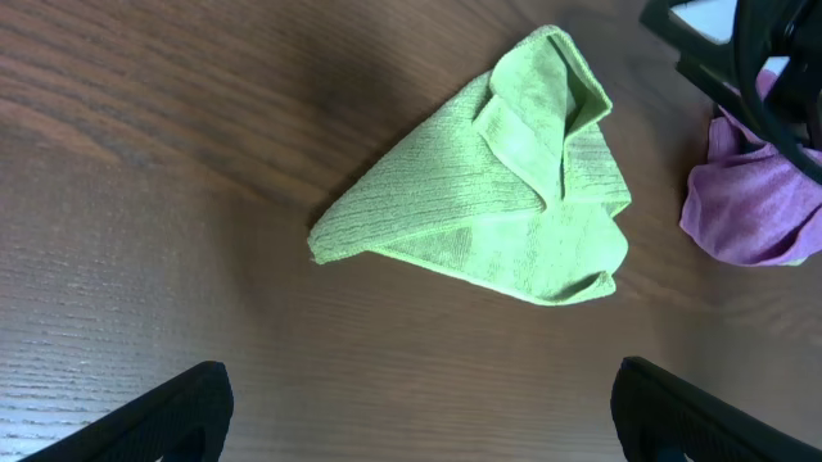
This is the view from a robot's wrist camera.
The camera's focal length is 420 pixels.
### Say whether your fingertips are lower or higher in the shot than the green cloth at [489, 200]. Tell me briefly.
The fingertips are lower in the shot.

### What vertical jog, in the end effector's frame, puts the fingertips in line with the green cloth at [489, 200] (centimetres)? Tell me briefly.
It's 4.3 centimetres down in the gripper's frame.

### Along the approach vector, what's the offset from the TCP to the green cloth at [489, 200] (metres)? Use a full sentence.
To be level with the green cloth at [489, 200], the gripper must still advance 0.218 metres.

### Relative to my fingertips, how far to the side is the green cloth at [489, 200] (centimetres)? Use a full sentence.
The left/right gap between the gripper fingers and the green cloth at [489, 200] measures 5.6 centimetres to the right.

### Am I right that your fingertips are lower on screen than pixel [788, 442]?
No.

